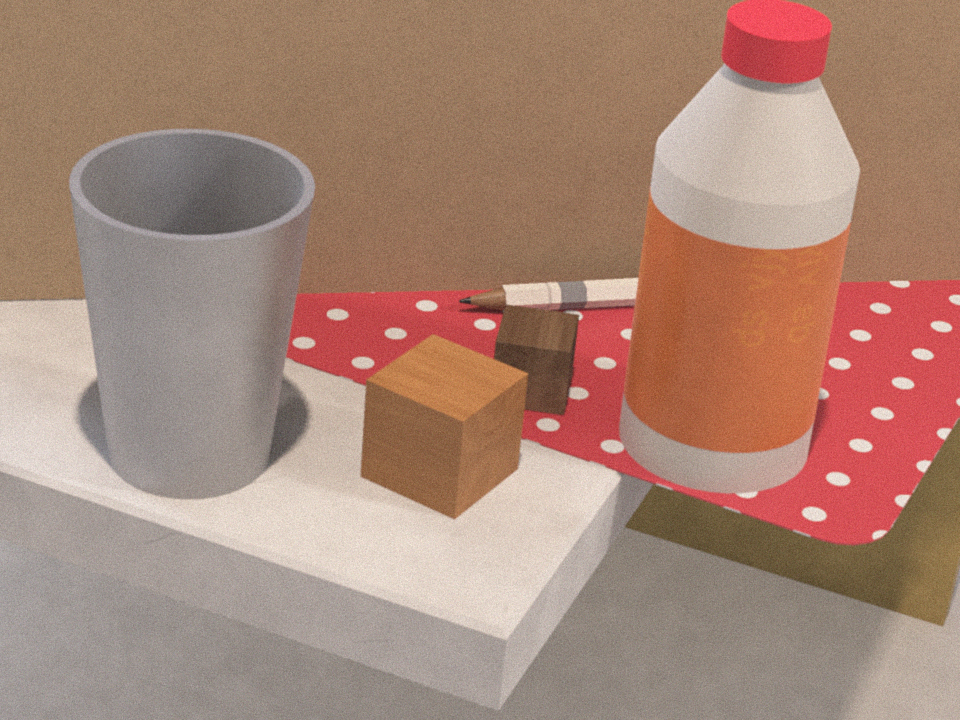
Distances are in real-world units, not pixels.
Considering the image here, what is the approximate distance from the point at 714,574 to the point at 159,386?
123.9cm

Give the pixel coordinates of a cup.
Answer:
(190, 300)

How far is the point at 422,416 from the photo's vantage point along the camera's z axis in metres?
0.662

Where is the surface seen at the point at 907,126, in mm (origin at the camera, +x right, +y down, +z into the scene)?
(149, -81, 786)

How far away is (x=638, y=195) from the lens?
0.781 m

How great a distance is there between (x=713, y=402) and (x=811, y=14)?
0.388ft

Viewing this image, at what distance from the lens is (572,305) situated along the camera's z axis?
780 mm

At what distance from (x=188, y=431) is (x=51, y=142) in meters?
0.132

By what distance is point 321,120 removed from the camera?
744mm

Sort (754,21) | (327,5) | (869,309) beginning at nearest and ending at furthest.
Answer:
(754,21)
(327,5)
(869,309)

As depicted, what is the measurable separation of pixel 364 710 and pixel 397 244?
93.6cm

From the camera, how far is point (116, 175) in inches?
26.04

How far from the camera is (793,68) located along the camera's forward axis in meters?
0.637

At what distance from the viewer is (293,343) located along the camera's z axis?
0.749 meters

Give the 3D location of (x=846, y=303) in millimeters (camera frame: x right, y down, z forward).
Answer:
(130, -20, 802)

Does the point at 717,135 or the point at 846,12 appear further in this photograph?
the point at 846,12

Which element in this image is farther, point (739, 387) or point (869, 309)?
point (869, 309)

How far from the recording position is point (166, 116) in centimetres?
73.4

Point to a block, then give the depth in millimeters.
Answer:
(443,425), 658 millimeters
